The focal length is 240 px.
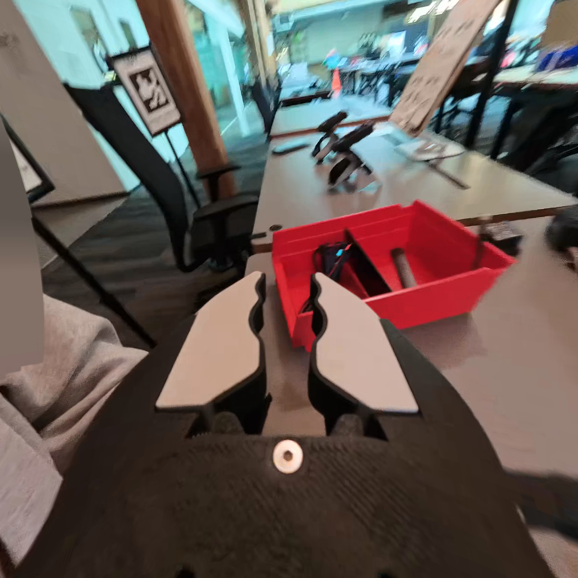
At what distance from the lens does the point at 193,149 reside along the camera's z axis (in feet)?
4.91

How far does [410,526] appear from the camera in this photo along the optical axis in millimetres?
42

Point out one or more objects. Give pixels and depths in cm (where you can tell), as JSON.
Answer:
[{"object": "office chair", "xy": [194, 219]}, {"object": "grey cylinder", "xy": [403, 268], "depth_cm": 45.1}, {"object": "red divided bin", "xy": [438, 300], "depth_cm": 32.5}]

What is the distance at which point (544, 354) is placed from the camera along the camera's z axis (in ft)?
1.03

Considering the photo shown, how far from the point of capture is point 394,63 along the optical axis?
3.94 meters

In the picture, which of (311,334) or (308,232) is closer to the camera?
(311,334)

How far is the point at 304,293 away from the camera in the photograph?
0.46 metres

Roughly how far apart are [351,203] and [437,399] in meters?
0.70

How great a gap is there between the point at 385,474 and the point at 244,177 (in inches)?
145.22

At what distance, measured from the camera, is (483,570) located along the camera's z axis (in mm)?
38

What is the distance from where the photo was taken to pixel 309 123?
1.59m

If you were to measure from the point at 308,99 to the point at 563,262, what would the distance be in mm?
3429

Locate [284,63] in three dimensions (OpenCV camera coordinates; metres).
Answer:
(-0.095, -4.613, 4.951)

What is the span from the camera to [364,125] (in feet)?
2.30

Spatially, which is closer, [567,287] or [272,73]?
[567,287]

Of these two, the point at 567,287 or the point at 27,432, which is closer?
the point at 27,432

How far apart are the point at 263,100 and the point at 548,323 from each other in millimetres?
2242

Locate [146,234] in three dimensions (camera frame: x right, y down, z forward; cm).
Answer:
(-145.1, -55.6, 246.8)
